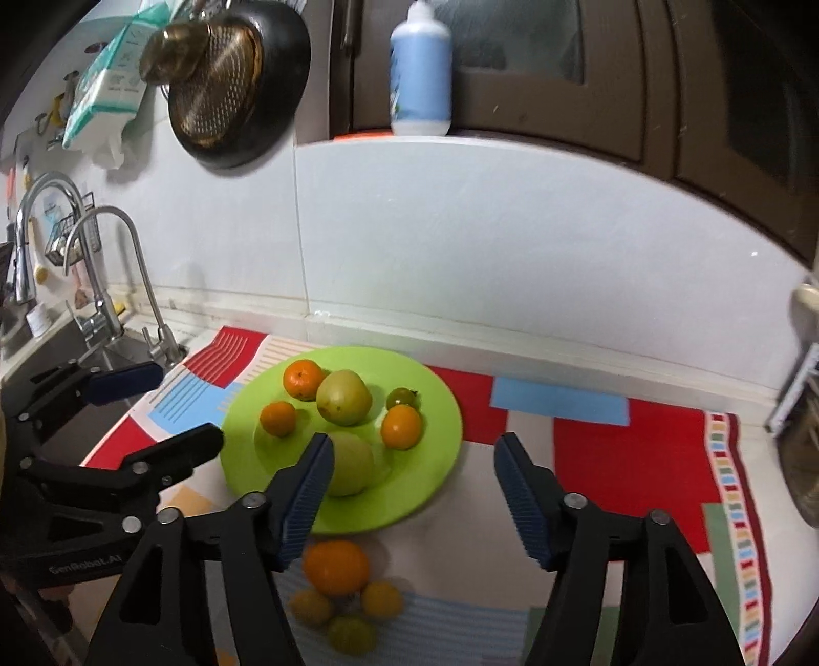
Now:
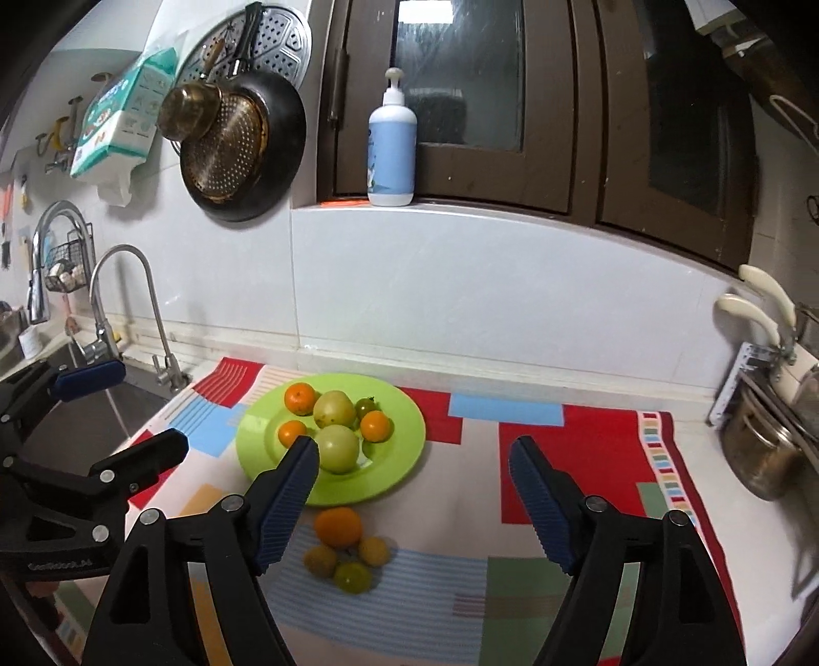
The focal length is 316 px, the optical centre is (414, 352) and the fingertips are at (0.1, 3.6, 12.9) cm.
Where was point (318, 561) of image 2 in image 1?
[305, 614]
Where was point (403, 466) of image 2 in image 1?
[433, 478]
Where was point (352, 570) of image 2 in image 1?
[350, 631]
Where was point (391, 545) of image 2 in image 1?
[406, 590]
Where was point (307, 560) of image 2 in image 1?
[293, 610]
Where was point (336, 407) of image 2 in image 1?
[344, 391]
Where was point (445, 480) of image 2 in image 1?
[482, 496]
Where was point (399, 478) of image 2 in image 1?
[427, 494]
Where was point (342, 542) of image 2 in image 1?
[339, 589]
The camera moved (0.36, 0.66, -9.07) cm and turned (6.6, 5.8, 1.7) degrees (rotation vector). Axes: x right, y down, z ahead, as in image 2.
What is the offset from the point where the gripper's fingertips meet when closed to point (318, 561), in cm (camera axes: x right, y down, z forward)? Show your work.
Match in image 1: (305, 614)
Lens distortion: too large to triangulate
Depth: about 19.6 cm
Right of the camera: about -7.4 cm
Down from the camera: about 16.1 cm
From the fingertips = (right, down, depth) - fingertips = (-7.4, 16.1, 19.6) - (0.1, 3.6, 12.9) = (-7.5, 12.5, 6.7) cm
Would the fingertips close on that exact spot? no
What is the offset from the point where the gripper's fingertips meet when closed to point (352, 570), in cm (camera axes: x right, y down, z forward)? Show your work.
Match in image 1: (350, 631)
Lens distortion: too large to triangulate
Depth: about 19.1 cm
Right of the camera: about -4.6 cm
Down from the camera: about 16.3 cm
From the fingertips = (right, down, depth) - fingertips = (-4.6, 16.3, 19.1) - (0.1, 3.6, 12.9) = (-4.7, 12.7, 6.2) cm
Would the fingertips close on that exact spot? no
